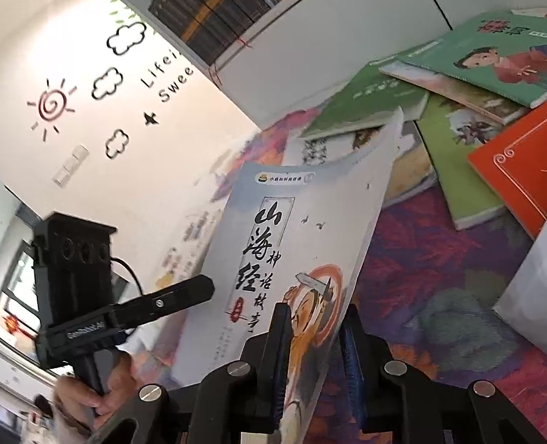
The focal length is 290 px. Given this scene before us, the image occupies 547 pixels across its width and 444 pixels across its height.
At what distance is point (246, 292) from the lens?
194 millimetres

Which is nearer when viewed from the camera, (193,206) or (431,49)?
(431,49)

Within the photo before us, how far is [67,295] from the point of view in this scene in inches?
7.45

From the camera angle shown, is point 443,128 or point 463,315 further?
point 443,128

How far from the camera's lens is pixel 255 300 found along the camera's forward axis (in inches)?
7.37

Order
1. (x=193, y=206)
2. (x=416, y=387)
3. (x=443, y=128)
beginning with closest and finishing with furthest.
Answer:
(x=416, y=387) < (x=443, y=128) < (x=193, y=206)

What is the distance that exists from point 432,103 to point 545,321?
0.214m

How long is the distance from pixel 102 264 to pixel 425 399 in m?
0.282

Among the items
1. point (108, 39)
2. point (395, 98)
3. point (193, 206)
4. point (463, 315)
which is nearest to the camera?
point (463, 315)

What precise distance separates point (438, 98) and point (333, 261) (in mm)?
203

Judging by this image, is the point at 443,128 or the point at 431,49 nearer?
the point at 443,128

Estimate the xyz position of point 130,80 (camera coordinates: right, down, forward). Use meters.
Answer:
(-0.926, -0.895, 1.534)

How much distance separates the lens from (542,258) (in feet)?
0.281

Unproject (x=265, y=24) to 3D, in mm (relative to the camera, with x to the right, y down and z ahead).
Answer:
(-26, -361, 445)

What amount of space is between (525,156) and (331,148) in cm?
21.1

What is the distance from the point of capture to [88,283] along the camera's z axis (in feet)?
0.725

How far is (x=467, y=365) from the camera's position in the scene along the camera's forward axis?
9.6 centimetres

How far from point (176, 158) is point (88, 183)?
1.857 feet

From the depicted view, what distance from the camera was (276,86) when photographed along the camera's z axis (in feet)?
1.852

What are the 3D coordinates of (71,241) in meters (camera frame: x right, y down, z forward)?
(-0.176, 0.013, 0.209)

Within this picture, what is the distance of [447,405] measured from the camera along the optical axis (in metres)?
0.055

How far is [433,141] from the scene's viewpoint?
0.194m

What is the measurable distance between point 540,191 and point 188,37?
69.6 centimetres
